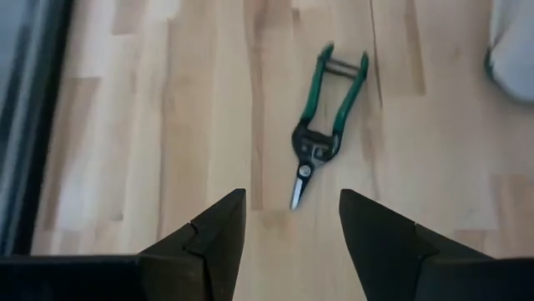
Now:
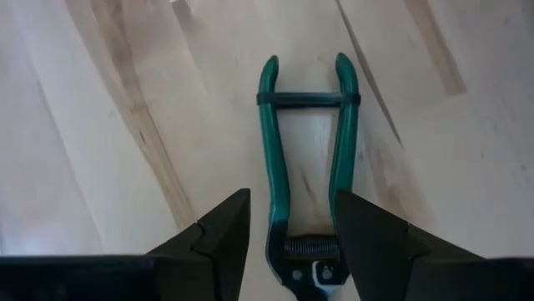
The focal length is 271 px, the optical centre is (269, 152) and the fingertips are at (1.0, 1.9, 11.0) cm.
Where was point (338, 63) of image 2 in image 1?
[363, 55]
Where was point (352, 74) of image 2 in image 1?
[366, 62]
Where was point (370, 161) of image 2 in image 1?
[362, 113]
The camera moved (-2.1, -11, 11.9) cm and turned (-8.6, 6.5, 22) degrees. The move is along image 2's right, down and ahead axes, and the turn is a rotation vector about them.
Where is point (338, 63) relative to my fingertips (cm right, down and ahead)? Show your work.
Same point in image 1: (363, 55)
Lens distortion: small
Corrected for the turn = (363, 55) rotated by (8.6, -6.5, -22) degrees = (283, -14)
Parallax in y = -14 - 63 = -77 px
Pixels from centre = -14 - 152 = -166 px
Depth = (focal length * move down - pixels from centre * move ahead) / parallax = (271 * (-11) - (-166) * 11.9) / (-77) = (-2981 - (-1975.4)) / (-77) = -1005.6 / (-77) = 13.1 cm
Right of the camera = (x - centre x) * depth / focal length = (338 - 269) * 13.1 / 271 = 3.3 cm
Down from the camera = (y - centre y) * depth / focal length = (63 - 152) * 13.1 / 271 = -4.3 cm
Offset = (right, down, depth) - fingertips = (3.3, -4.3, 13.1) - (1.0, 1.9, 11.0) = (2.3, -6.2, 2.1) cm
Between the fingers? no
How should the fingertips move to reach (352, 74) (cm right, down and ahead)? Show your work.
Same point in image 1: (366, 62)
Lens distortion: small
Corrected for the turn = (366, 62) rotated by (8.6, -6.5, -22) degrees = (289, -8)
Parallax in y = -8 - 74 = -82 px
Pixels from centre = -8 - 152 = -160 px
Depth = (focal length * move down - pixels from centre * move ahead) / parallax = (271 * (-11) - (-160) * 11.9) / (-82) = (-2981 - (-1904)) / (-82) = -1077 / (-82) = 13.1 cm
Right of the camera = (x - centre x) * depth / focal length = (352 - 269) * 13.1 / 271 = 4.0 cm
Down from the camera = (y - centre y) * depth / focal length = (74 - 152) * 13.1 / 271 = -3.8 cm
Offset = (right, down, depth) - fingertips = (4.0, -3.8, 13.1) - (1.0, 1.9, 11.0) = (3.0, -5.7, 2.1) cm
Between the fingers? no
